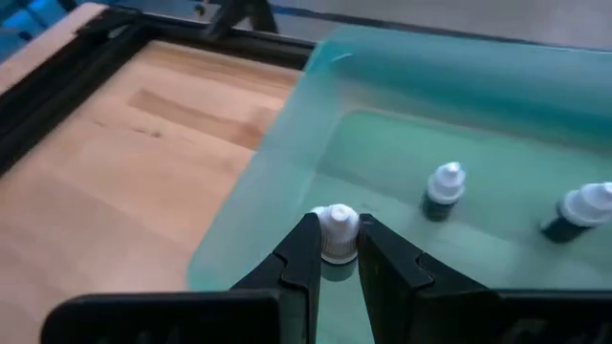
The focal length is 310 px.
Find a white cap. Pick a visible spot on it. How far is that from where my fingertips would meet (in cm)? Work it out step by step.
Where the fingertips would meet: pixel (339, 225), depth ≈ 10.9 cm
White cap: pixel (445, 182), depth ≈ 16.2 cm
Ahead = object depth − fingertip depth = 16.2 − 10.9 = 5.3 cm
Right of the fingertips ≈ 6.1 cm
Down from the fingertips ≈ -1.3 cm
Total distance = √(ahead² + right² + down²) = √(5.3² + 6.1² + (-1.3)²) = 8.2 cm
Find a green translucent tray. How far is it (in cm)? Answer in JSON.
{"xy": [411, 101], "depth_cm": 24.5}
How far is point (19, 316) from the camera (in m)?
0.204
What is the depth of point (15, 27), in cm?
234.3
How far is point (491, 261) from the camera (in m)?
0.176
